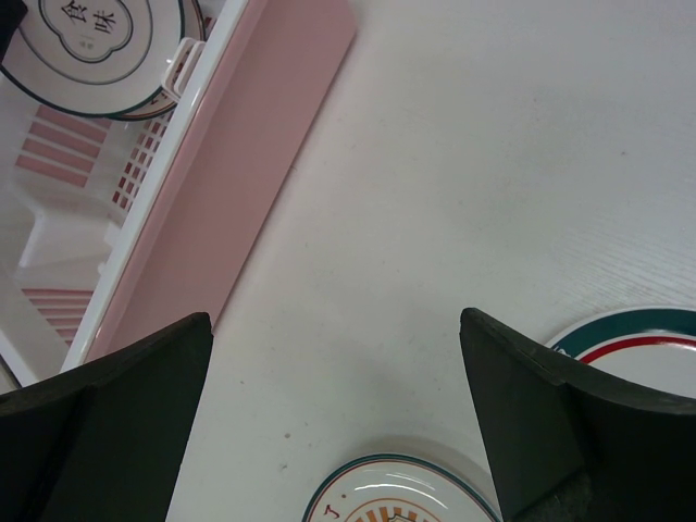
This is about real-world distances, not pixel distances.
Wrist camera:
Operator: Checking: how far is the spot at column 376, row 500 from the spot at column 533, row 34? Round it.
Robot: 38 centimeters
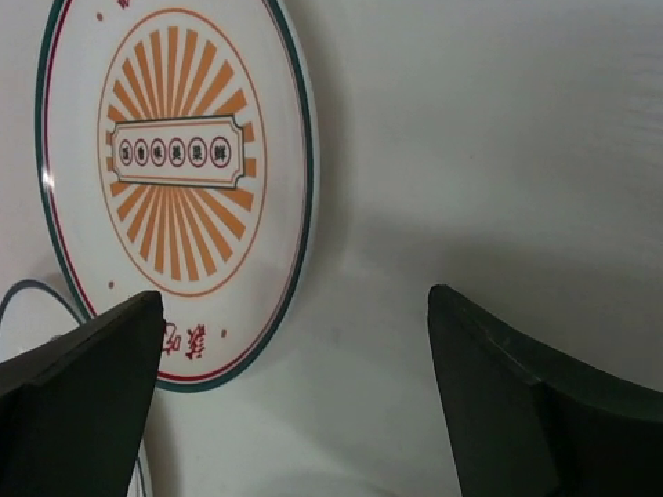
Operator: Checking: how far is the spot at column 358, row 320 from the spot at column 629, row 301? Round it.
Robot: 8 centimeters
